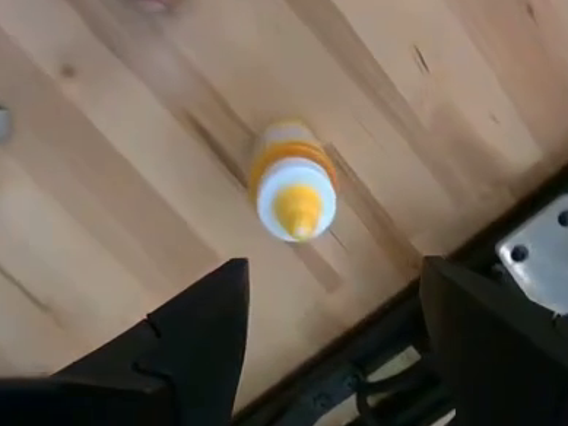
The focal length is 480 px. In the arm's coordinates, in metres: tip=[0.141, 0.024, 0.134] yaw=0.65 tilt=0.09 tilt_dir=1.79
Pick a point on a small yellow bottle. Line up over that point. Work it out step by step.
Small yellow bottle: pixel (292, 180)
Going straight down, the gripper lands at: (328, 221)
Offset right in the picture ≈ -0.012 m
Offset up in the picture ≈ 0.011 m
Picture right, in the arm's axes = (cos(yaw), sin(yaw)) = (cos(0.65), sin(0.65)) = (0.796, 0.605)
Picture up, in the arm's axes = (-sin(yaw), cos(yaw)) = (-0.605, 0.796)
Move = offset right × picture right + offset up × picture up = -0.012 × (0.796, 0.605) + 0.011 × (-0.605, 0.796) = (-0.016, 0.001) m
Target = tip + move = (0.141, 0.024) + (-0.016, 0.001) = (0.125, 0.025) m
Distance to move = √((-0.016)² + 0.001²) = 0.016 m
Lined up to begin with (within 0.02 m)? 0.016 < 0.02, so yes
